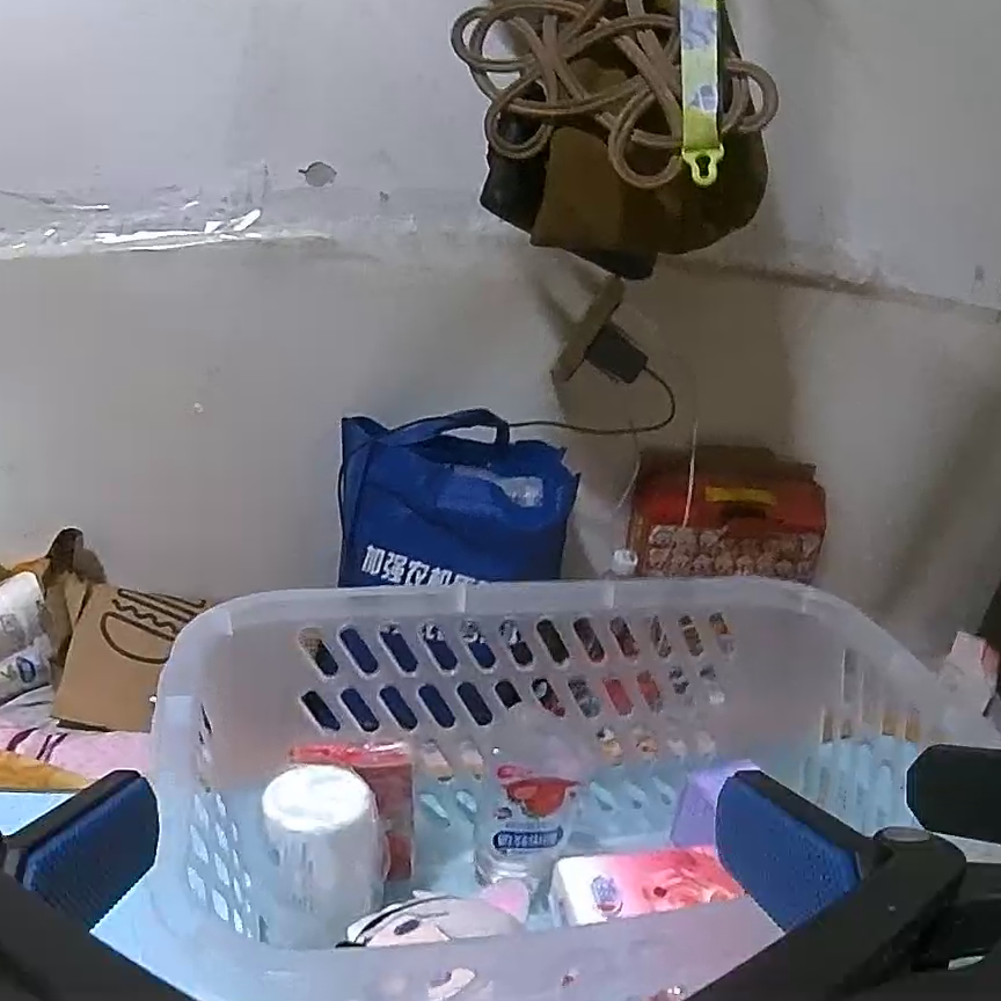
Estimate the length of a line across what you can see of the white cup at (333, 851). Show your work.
Physical size: about 3.9 cm
Edges: (275, 865), (384, 840)
Apparent size = sqrt((384 - 275)^2 + (865 - 840)^2) = 112 px
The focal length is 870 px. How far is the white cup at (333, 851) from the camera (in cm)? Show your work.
Distance from the camera = focal length * physical size / apparent size = 870 * 3.9 / 112 = 30.3 cm
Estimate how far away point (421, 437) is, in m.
0.976
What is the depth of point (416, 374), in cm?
99.1
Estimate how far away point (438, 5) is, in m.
0.813
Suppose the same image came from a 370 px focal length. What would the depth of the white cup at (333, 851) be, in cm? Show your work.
Distance from the camera = focal length * physical size / apparent size = 370 * 3.9 / 112 = 12.9 cm
